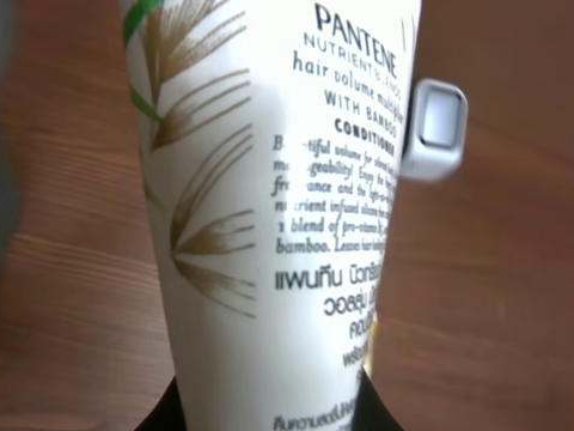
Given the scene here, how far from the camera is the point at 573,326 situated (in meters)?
0.672

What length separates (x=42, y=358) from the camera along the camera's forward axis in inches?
14.39

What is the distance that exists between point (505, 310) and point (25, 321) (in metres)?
0.650

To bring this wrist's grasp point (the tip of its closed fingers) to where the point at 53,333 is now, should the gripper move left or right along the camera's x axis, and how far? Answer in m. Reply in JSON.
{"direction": "left", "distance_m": 0.229}

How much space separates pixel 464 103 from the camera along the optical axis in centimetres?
58.3

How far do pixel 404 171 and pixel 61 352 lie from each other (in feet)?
1.618

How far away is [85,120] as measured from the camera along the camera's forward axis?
446mm

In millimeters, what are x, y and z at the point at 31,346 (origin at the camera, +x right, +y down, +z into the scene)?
(-253, 130, 365)

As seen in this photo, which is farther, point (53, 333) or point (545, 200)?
point (545, 200)

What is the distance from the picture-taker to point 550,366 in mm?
626

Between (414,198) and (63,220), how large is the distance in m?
0.486

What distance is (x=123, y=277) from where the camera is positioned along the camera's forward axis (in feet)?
1.366

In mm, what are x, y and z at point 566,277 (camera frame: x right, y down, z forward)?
(480, 106, 698)

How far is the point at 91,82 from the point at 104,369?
33.6 cm

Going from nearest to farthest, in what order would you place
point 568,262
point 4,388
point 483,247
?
point 4,388
point 483,247
point 568,262

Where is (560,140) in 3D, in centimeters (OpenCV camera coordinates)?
(53.8, -14.8, 79.9)

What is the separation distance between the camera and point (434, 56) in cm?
70.1

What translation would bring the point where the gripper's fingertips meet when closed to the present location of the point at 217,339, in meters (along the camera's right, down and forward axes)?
(-0.003, -0.016, -0.039)

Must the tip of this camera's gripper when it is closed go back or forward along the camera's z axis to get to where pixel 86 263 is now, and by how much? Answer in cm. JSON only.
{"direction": "forward", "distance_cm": 31.0}

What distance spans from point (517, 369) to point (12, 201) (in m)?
0.708

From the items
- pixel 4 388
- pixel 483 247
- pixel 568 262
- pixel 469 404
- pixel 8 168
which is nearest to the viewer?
pixel 4 388

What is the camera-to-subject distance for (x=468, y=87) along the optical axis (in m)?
0.729

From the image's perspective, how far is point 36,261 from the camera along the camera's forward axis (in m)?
0.386

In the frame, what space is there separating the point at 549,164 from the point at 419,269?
1.319ft

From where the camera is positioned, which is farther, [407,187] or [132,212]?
[407,187]

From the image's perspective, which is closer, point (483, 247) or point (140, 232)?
point (140, 232)

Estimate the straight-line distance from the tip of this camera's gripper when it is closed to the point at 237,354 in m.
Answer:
0.042
